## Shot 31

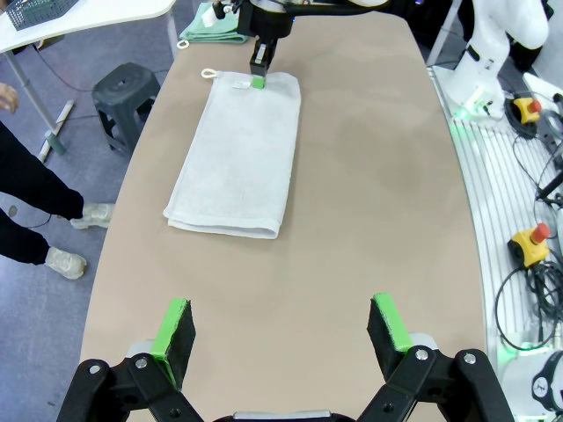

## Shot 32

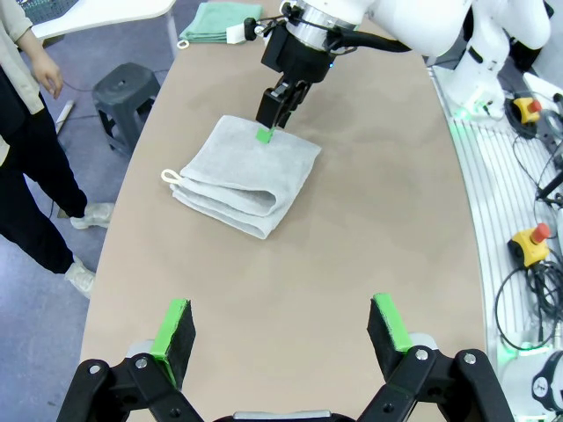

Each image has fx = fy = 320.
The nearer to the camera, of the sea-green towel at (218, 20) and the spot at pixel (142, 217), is the spot at pixel (142, 217).
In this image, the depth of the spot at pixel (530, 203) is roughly 67.7 centimeters.
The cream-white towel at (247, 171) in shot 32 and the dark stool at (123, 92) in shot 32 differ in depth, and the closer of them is the cream-white towel.
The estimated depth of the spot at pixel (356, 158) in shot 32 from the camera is 52.7 centimeters.
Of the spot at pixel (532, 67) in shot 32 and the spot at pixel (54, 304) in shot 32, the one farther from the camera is the spot at pixel (532, 67) in shot 32.
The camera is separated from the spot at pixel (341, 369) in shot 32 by 37.8 centimeters.
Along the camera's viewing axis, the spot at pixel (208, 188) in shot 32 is 48.0 centimeters out.
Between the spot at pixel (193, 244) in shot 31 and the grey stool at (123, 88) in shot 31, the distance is 116.9 centimeters.
